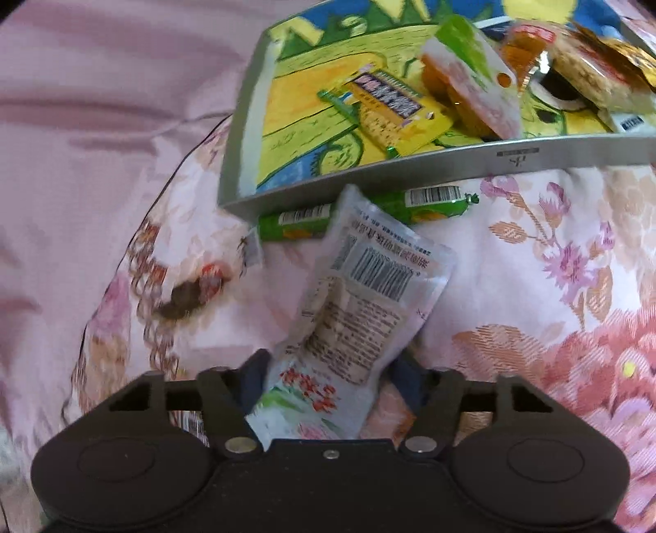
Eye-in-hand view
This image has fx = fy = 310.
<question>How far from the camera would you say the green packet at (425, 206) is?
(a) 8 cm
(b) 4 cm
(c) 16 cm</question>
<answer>(c)</answer>
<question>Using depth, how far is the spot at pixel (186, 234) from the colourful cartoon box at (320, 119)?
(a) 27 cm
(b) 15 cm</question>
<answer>(b)</answer>
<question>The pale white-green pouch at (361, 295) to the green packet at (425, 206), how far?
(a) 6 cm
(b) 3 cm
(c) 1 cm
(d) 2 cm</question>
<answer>(a)</answer>
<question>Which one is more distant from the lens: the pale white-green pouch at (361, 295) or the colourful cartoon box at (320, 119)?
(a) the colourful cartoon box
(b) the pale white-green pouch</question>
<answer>(a)</answer>
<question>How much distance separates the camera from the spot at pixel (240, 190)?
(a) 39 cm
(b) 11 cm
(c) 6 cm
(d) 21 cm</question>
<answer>(d)</answer>
